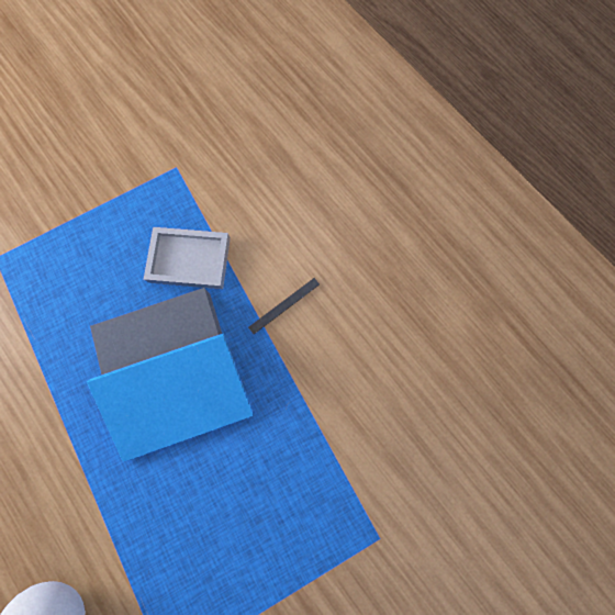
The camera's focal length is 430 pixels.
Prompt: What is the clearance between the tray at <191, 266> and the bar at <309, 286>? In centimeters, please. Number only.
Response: 6

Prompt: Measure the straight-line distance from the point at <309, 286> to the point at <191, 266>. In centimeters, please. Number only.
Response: 14

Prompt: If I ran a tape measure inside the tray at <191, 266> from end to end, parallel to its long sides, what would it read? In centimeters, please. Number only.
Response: 8

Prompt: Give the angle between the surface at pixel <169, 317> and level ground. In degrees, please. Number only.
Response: 0

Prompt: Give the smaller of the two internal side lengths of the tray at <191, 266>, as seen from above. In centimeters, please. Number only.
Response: 5

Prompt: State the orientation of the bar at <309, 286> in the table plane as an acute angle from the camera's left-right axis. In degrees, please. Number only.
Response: 38

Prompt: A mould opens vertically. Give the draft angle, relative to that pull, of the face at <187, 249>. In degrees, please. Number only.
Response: 90

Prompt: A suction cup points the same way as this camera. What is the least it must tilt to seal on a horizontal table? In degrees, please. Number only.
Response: 13

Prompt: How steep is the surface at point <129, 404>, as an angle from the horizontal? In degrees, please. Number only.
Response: 24

